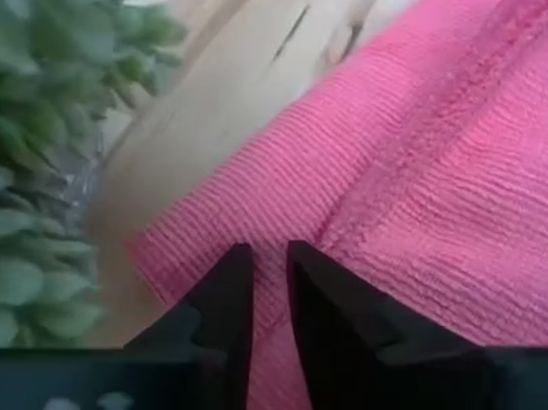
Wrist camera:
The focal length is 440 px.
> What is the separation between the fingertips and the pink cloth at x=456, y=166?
5.8 cm
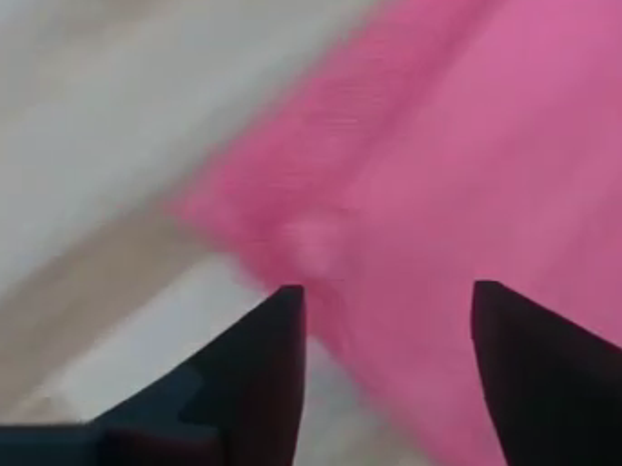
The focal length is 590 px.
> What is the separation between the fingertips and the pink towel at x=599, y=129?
11.6 cm
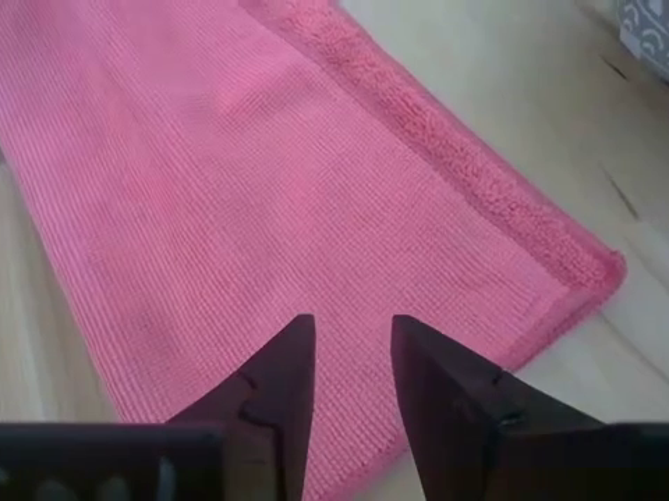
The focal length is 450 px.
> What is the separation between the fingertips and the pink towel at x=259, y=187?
8.9 cm
